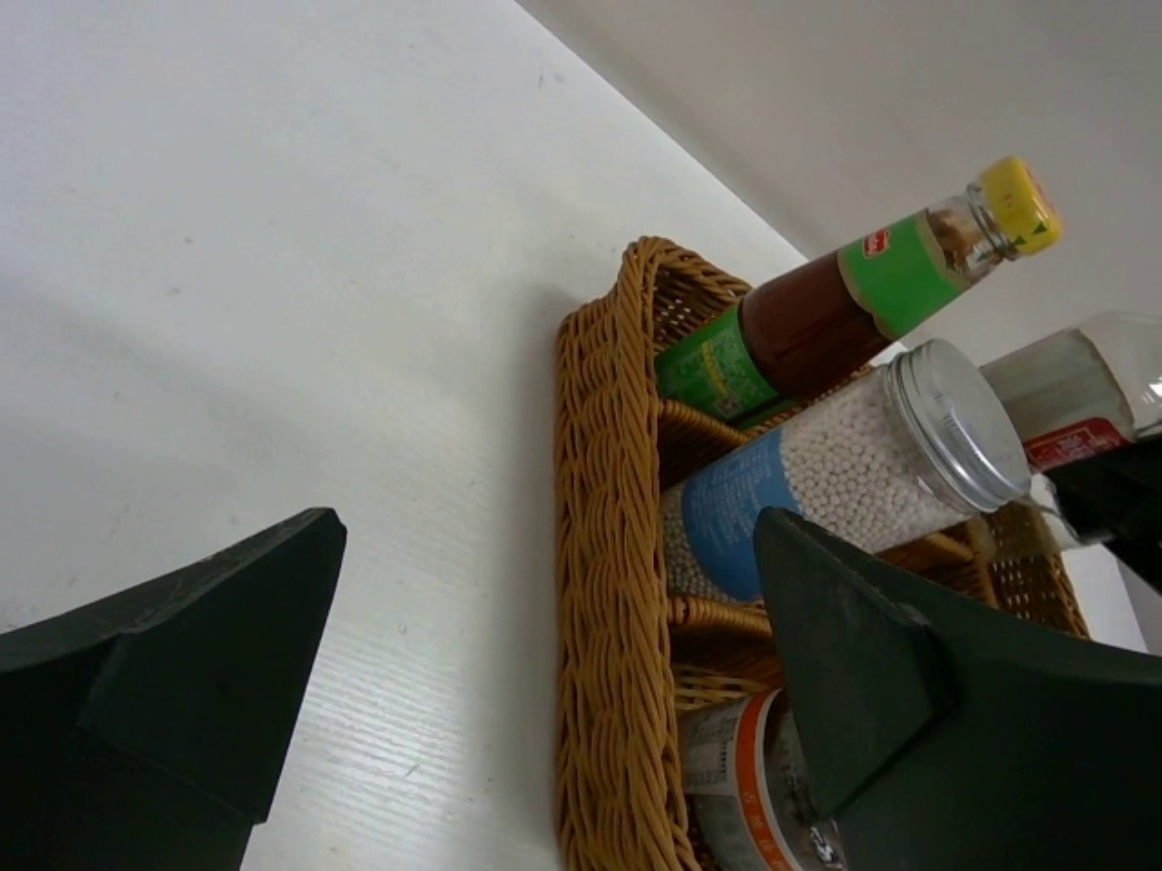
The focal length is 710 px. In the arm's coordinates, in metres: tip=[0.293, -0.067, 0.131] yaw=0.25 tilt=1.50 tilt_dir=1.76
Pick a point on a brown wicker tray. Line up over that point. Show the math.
Brown wicker tray: at (647, 654)
Spot straight below the gripper: (328, 661)
Gap right in the picture ≈ 0.080 m
Gap up in the picture ≈ 0.001 m
Picture right, in the arm's axes = (cos(yaw), sin(yaw)) = (cos(0.25), sin(0.25)) = (0.969, 0.247)
Picture up, in the arm's axes = (-sin(yaw), cos(yaw)) = (-0.247, 0.969)
Move = gap right × picture right + gap up × picture up = 0.080 × (0.969, 0.247) + 0.001 × (-0.247, 0.969) = (0.077, 0.021) m
Target = tip + move = (0.293, -0.067) + (0.077, 0.021) = (0.370, -0.046) m
Length of the move = √(0.077² + 0.021²) = 0.080 m
Already lined up (within 0.02 m)? 0.080 ≥ 0.02, so no
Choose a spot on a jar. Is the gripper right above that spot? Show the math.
Jar: at (910, 452)
Spot straight below the gripper: (328, 661)
Gap right in the picture ≈ 0.118 m
Gap up in the picture ≈ 0.050 m
Picture right, in the arm's axes = (cos(yaw), sin(yaw)) = (cos(0.25), sin(0.25)) = (0.969, 0.247)
Picture up, in the arm's axes = (-sin(yaw), cos(yaw)) = (-0.247, 0.969)
Move = gap right × picture right + gap up × picture up = 0.118 × (0.969, 0.247) + 0.050 × (-0.247, 0.969) = (0.102, 0.078) m
Target = tip + move = (0.293, -0.067) + (0.102, 0.078) = (0.395, 0.011) m
Length of the move = √(0.102² + 0.078²) = 0.128 m
Lined up (within 0.02 m)? 0.128 ≥ 0.02, so no
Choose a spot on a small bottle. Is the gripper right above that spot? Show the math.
Small bottle: at (821, 318)
Spot straight below the gripper: (328, 661)
Gap right in the picture ≈ 0.118 m
Gap up in the picture ≈ 0.120 m
Picture right, in the arm's axes = (cos(yaw), sin(yaw)) = (cos(0.25), sin(0.25)) = (0.969, 0.247)
Picture up, in the arm's axes = (-sin(yaw), cos(yaw)) = (-0.247, 0.969)
Move = gap right × picture right + gap up × picture up = 0.118 × (0.969, 0.247) + 0.120 × (-0.247, 0.969) = (0.085, 0.145) m
Target = tip + move = (0.293, -0.067) + (0.085, 0.145) = (0.378, 0.078) m
Length of the move = √(0.085² + 0.145²) = 0.168 m
Lined up (within 0.02 m)? 0.168 ≥ 0.02, so no
